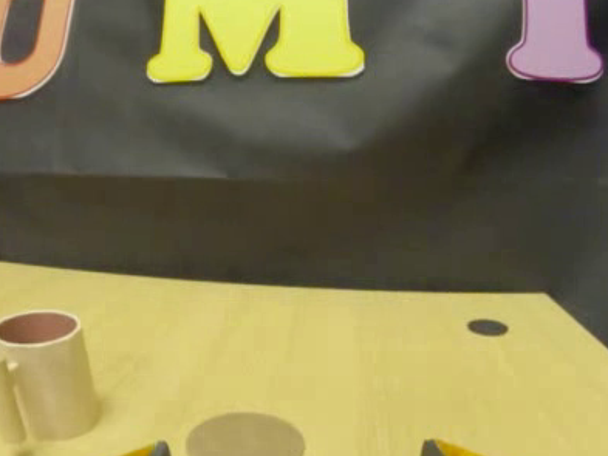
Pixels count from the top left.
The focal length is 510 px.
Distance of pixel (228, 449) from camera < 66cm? Yes.
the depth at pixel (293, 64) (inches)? Around 29.1in.
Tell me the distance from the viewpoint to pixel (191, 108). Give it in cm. Around 77.9cm.
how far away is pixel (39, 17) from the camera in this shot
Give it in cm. Around 81.7cm.
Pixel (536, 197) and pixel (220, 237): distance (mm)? Around 506mm.
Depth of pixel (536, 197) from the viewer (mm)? Around 687mm.
